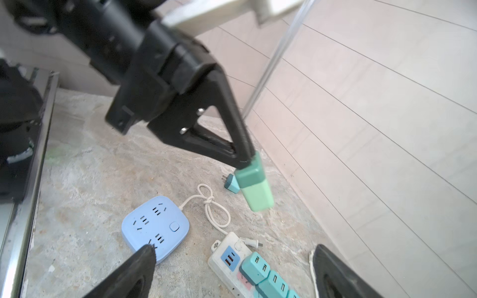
Which way, and how far, should the hand shift sideways to be centered on the blue round socket hub? I need it in inches.
left: 5.6 inches
what's the forward distance to the blue round socket hub from the fingertips along the gripper's pointing direction
I need it in inches.
6.2 inches
